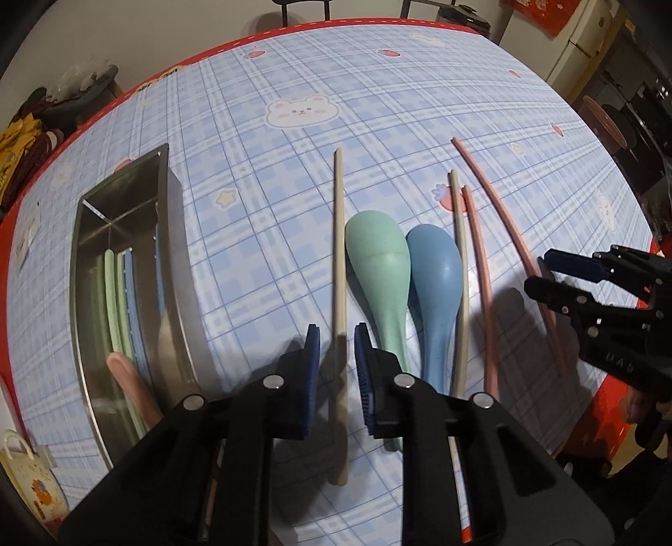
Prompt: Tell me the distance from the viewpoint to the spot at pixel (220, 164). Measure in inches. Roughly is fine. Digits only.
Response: 7

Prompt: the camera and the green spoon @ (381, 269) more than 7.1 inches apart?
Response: no

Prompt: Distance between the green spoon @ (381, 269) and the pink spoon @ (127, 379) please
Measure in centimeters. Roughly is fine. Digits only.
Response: 17

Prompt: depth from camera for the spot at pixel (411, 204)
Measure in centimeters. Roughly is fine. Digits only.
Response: 17

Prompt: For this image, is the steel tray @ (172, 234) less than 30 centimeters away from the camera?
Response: yes

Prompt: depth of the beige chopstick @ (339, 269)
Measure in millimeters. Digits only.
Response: 155

